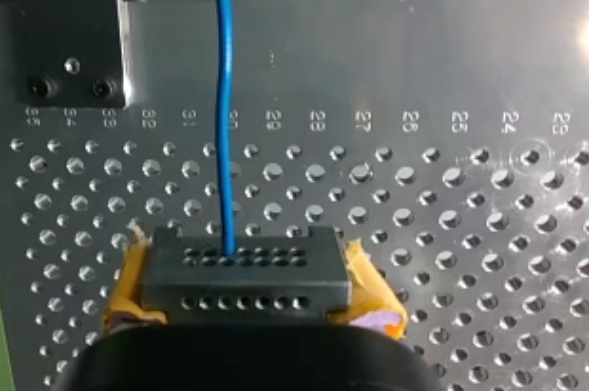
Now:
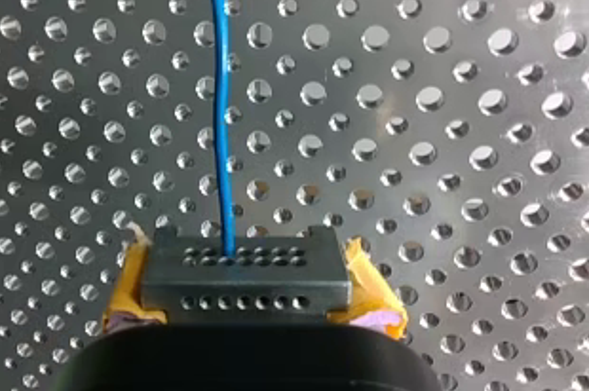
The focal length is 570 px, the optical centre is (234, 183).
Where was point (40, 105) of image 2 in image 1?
[99, 258]
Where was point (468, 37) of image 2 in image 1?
[424, 216]
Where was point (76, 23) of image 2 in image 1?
[132, 201]
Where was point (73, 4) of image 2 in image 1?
[129, 187]
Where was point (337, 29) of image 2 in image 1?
[330, 208]
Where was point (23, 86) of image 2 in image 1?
[87, 245]
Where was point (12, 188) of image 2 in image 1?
[72, 322]
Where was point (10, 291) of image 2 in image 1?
out of view
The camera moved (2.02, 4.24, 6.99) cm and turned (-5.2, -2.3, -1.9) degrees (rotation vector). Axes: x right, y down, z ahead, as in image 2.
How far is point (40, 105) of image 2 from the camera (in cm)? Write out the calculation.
In image 1: (99, 258)
Lens distortion: small
Corrected for the turn = (99, 258) rotated by (5.2, 2.3, 1.9) degrees = (122, 201)
Disparity in y = 201 - 105 = 96 px
Pixels from centre = 201 - 183 = 18 px
Depth = (focal length * move down - pixels from centre * move ahead) / disparity = (570 * 4.24 - 18 * 6.99) / 96 = (2416.8 - 125.82) / 96 = 2290.98 / 96 = 23.9 cm
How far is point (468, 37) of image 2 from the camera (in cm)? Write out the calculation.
In image 1: (424, 216)
Lens distortion: small
Corrected for the turn = (424, 216) rotated by (5.2, 2.3, 1.9) degrees = (449, 171)
Disparity in y = 171 - 37 = 134 px
Pixels from centre = 171 - 183 = -12 px
Depth = (focal length * move down - pixels from centre * move ahead) / disparity = (570 * 4.24 - (-12) * 6.99) / 134 = (2416.8 - (-83.88)) / 134 = 2500.68 / 134 = 18.7 cm
